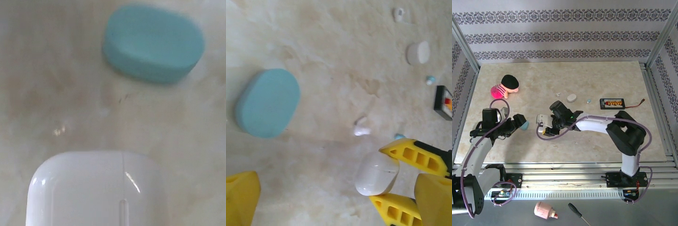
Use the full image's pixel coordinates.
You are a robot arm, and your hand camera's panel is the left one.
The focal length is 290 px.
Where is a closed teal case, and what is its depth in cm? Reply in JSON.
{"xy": [153, 42], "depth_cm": 16.5}
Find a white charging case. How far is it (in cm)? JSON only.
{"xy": [97, 223], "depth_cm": 7.8}
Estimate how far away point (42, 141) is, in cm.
16.6
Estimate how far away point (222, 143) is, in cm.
17.7
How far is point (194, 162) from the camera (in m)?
0.171
